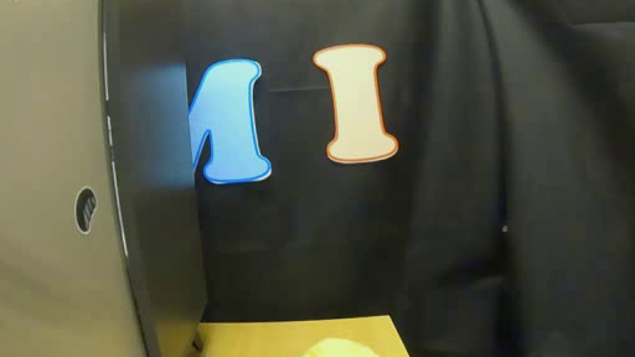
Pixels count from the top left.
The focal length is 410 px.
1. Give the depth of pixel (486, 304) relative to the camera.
87.2 centimetres
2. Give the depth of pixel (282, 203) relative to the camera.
85.3 centimetres
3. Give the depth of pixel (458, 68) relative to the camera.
87.7 centimetres
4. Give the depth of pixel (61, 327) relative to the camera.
23.1 centimetres
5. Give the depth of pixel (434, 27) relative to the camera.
89.5 centimetres
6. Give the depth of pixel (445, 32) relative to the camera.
88.0 centimetres
